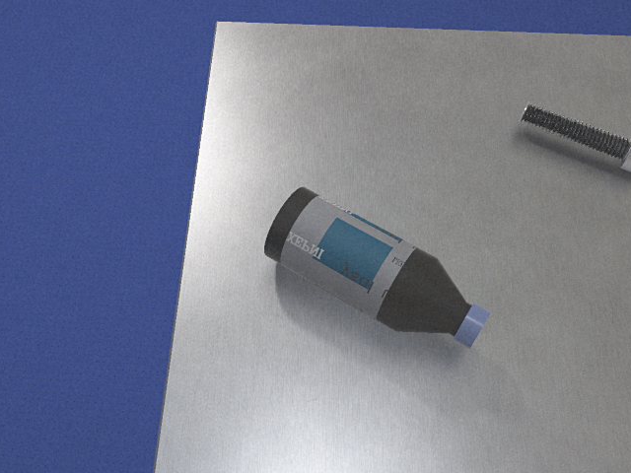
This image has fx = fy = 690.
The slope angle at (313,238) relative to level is 32 deg.
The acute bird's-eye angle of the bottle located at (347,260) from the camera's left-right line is 32 deg.
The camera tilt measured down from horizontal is 58 deg.
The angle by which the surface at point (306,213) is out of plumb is 85 deg.
